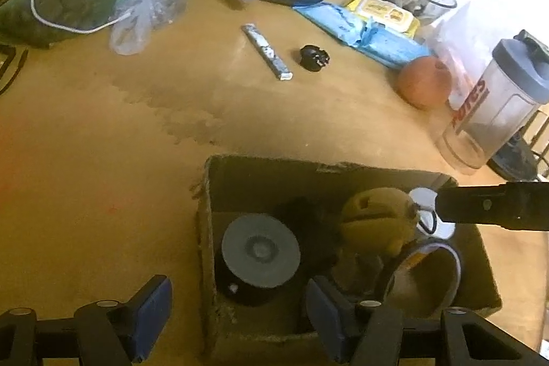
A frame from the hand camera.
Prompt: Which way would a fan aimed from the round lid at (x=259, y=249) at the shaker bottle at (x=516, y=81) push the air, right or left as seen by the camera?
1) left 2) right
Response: 2)

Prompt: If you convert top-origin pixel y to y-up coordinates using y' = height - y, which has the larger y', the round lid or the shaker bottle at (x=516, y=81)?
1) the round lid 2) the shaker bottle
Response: 2)

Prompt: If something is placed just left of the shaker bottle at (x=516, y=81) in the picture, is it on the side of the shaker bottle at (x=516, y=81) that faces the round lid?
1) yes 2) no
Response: 1)

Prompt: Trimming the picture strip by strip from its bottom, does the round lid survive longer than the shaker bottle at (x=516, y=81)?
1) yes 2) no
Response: 2)

